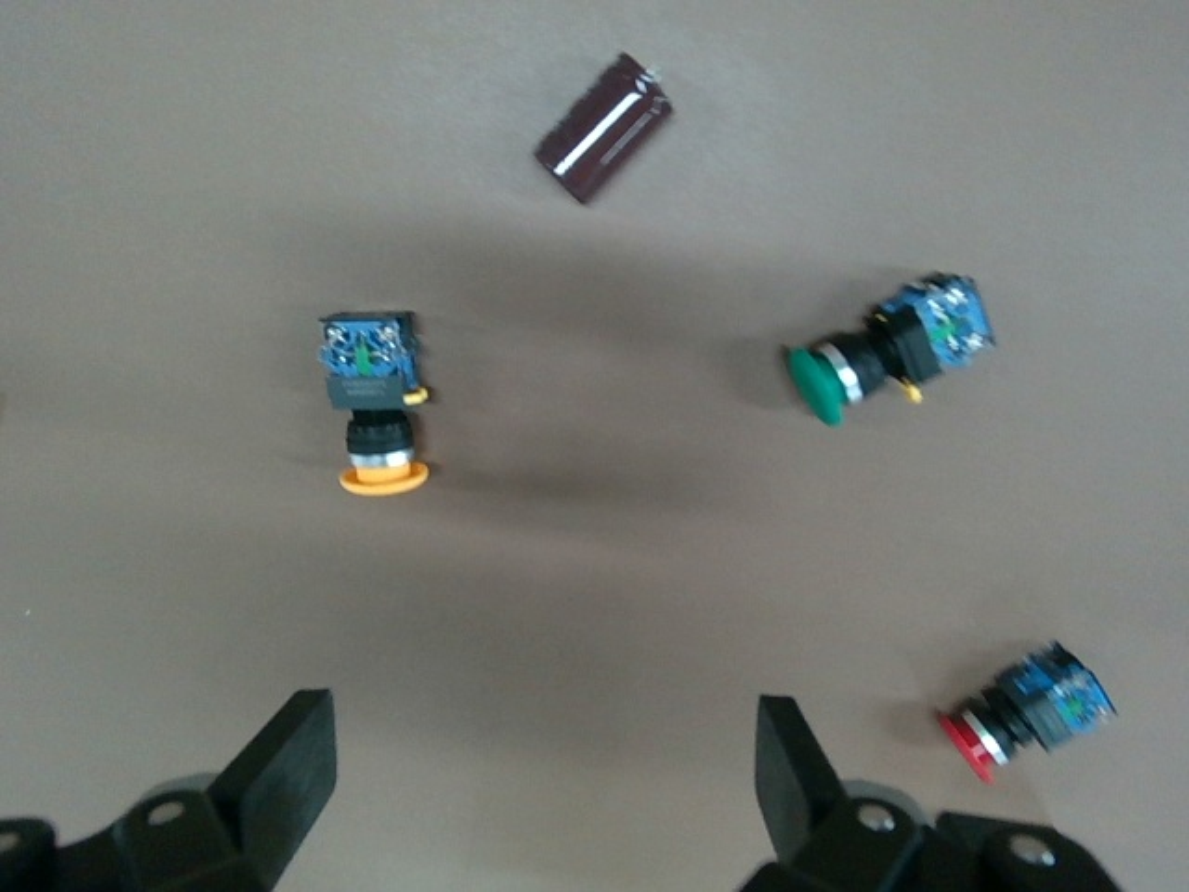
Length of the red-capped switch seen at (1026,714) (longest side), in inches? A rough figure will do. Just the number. 3
